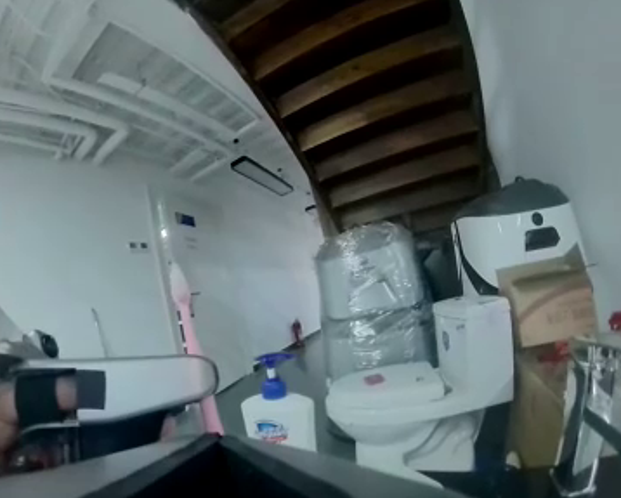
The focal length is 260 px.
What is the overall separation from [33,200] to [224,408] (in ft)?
7.181

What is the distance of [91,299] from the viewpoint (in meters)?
1.378

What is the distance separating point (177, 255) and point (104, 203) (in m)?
0.797

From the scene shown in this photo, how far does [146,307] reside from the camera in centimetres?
177.2

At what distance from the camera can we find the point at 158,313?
1864 mm

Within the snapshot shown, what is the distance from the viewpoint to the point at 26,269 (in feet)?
3.390

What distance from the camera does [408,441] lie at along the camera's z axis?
2.721ft

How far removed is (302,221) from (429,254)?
10.508 feet

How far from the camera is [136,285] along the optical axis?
175.3 centimetres

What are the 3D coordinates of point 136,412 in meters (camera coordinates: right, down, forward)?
(-0.080, 0.076, 0.090)

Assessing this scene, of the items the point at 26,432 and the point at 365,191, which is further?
the point at 365,191

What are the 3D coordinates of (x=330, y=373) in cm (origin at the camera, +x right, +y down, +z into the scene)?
(12.9, 64.0, 129.8)

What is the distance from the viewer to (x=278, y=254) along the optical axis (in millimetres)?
3867

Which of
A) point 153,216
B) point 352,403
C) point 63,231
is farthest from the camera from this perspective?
point 153,216

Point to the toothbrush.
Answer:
(189, 337)

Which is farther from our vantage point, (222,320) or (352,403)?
(222,320)

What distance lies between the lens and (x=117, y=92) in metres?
1.394

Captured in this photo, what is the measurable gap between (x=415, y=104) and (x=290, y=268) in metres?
2.886
